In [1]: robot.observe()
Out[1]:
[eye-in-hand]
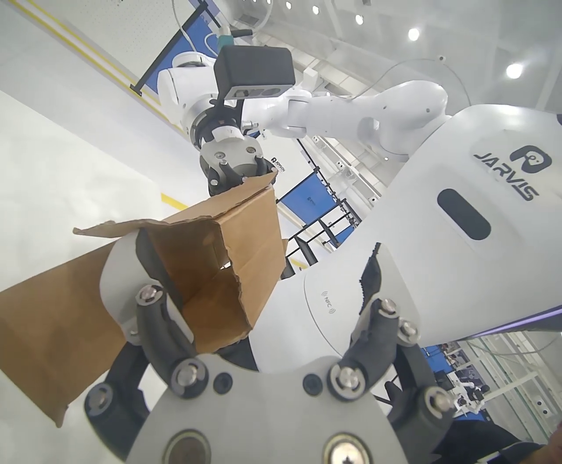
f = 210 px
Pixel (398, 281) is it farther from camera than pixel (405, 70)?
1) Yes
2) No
2
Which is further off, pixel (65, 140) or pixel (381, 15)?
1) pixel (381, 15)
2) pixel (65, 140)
1
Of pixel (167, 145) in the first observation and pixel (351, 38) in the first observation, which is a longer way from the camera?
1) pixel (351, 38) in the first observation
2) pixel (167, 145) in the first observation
1
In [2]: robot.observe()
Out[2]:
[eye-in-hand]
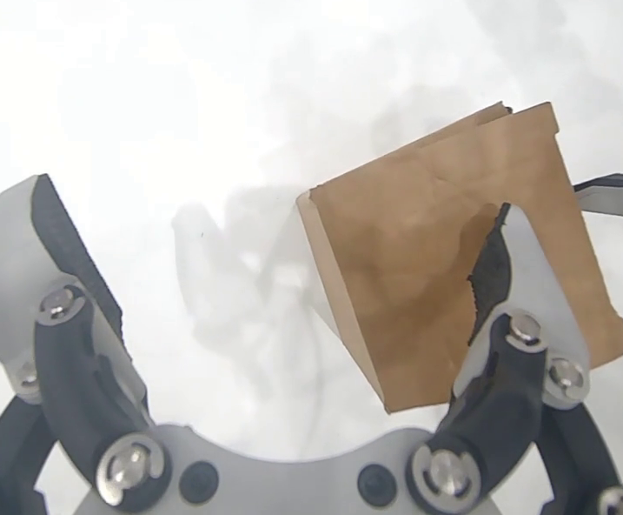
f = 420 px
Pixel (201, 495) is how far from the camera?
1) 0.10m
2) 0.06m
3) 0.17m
2
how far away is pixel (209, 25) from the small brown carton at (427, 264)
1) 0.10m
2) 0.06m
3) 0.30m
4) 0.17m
4
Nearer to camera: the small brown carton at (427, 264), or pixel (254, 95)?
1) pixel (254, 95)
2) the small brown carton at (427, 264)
2
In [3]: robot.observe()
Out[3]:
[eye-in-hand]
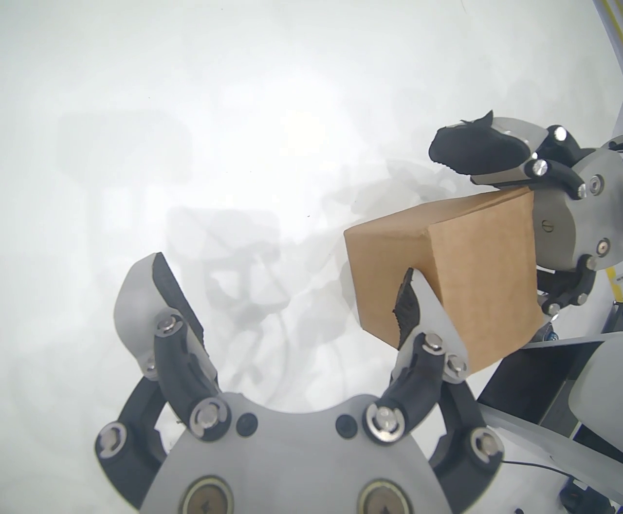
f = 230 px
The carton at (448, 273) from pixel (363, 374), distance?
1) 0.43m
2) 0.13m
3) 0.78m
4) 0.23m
2
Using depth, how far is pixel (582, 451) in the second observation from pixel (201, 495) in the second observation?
0.07m
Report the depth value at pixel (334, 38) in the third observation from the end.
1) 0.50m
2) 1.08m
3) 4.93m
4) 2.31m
3
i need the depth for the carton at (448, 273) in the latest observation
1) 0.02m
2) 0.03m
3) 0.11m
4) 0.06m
3
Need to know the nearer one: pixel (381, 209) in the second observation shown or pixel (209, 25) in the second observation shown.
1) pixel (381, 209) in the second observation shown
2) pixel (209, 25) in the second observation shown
1
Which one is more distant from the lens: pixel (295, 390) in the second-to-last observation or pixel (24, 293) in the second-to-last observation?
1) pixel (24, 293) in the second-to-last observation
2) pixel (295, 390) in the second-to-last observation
2
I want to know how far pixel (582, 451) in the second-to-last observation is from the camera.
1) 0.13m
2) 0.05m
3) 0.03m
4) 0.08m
4
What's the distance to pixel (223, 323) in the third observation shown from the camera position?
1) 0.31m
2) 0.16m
2
